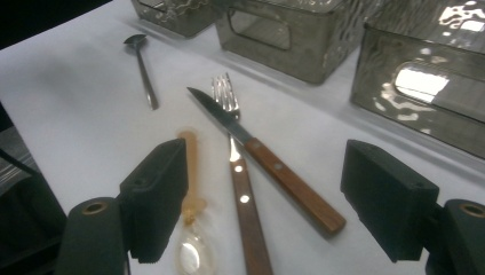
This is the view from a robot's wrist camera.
How big is the knife handle located at (324, 214) along its longest side?
a: 17.1cm
b: 30.4cm
c: 9.6cm
c: 9.6cm
Any idea how wide the knife handle located at (324, 214) is? Use cm.
1.4cm.
Estimate the true distance between the knife handle located at (324, 214) and the fork located at (256, 256).
a: 3.3cm
b: 5.2cm
b: 5.2cm
